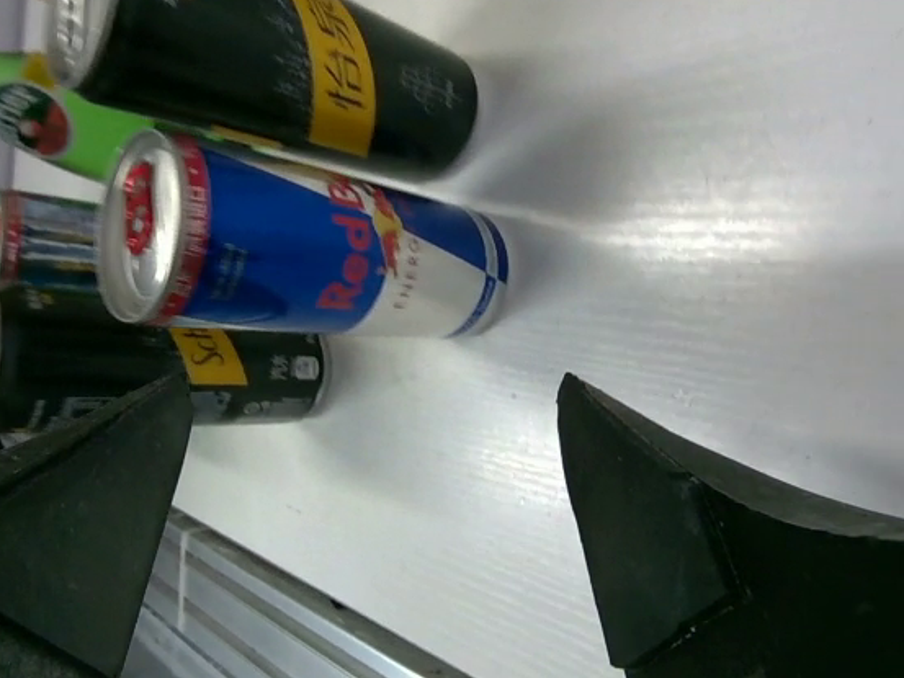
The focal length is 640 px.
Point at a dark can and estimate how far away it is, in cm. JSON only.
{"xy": [175, 25], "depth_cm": 17.2}
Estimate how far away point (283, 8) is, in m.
0.193
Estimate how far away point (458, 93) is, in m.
0.246
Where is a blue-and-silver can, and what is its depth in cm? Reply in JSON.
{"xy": [211, 237], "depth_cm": 16.0}
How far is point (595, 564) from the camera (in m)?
0.120
